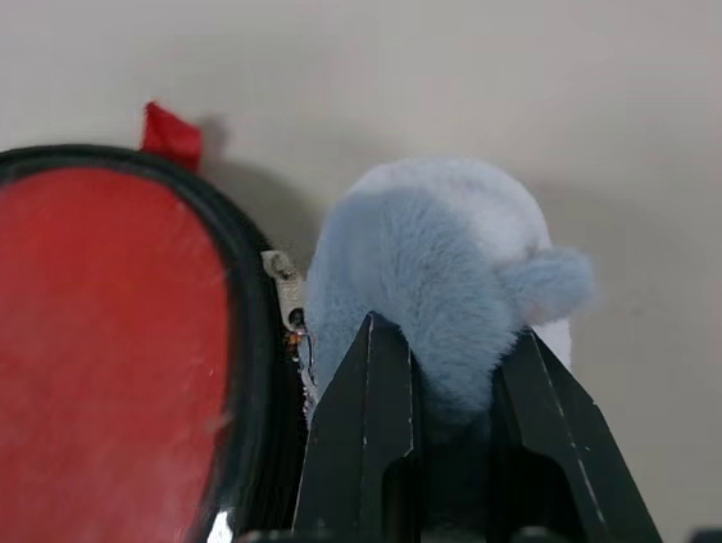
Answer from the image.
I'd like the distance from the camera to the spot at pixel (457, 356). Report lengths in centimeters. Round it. Measured from the camera, the spot at pixel (457, 356) is 7 cm away.
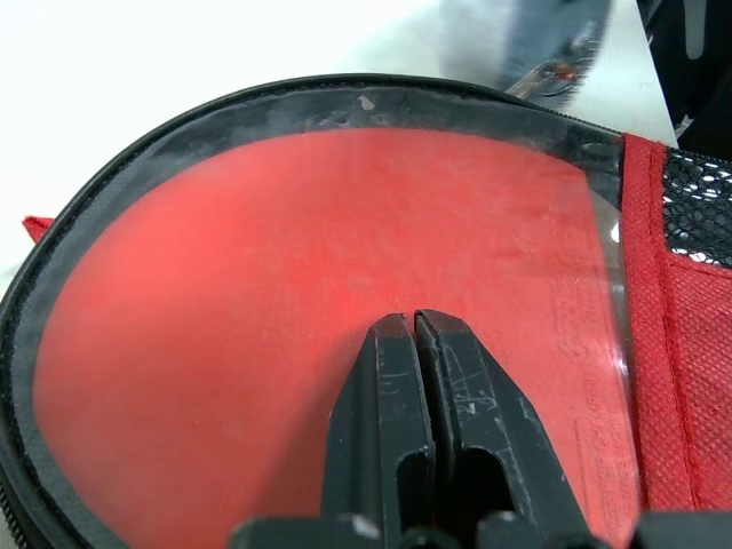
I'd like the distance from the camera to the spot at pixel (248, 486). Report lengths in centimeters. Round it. Measured from the camera, the spot at pixel (248, 486) is 9 cm away.
